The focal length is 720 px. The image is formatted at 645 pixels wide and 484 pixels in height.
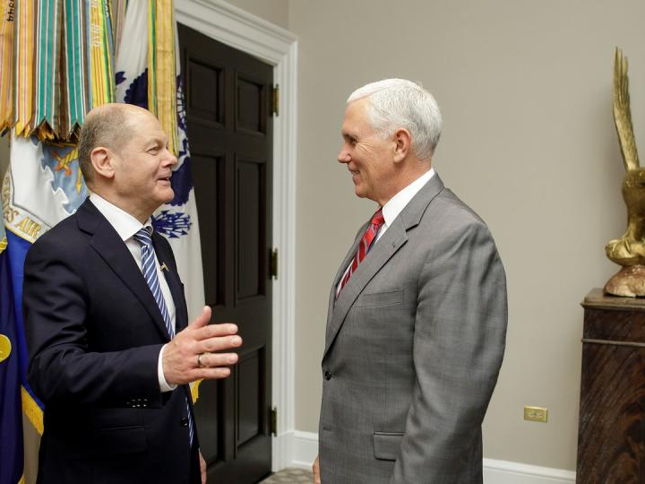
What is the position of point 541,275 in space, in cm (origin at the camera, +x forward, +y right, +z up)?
(332, 100, -15)

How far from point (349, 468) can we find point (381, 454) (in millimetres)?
96

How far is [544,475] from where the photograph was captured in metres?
3.33

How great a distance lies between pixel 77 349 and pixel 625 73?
2.49 metres

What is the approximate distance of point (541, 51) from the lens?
10.7ft

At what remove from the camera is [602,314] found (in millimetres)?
2782

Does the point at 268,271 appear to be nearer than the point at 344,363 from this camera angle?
No

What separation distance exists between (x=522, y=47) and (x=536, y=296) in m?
1.14

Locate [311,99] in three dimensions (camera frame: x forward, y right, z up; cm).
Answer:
(372, -6, 74)

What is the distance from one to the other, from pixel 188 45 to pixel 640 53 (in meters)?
1.92

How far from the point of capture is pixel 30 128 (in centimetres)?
183

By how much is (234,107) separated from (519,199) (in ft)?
4.53

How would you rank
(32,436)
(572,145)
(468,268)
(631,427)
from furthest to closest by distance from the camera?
(572,145) > (631,427) > (32,436) > (468,268)

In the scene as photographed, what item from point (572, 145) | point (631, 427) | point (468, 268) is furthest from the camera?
point (572, 145)

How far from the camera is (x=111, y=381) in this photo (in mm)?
1242

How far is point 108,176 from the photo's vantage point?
4.92ft

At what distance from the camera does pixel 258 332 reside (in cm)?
357

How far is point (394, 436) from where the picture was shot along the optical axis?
1.46m

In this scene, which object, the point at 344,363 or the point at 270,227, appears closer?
the point at 344,363

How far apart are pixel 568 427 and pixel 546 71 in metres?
1.61

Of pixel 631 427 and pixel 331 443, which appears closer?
pixel 331 443

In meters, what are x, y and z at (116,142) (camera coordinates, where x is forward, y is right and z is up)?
(1.50, -0.44, 0.21)

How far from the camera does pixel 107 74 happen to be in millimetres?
1987
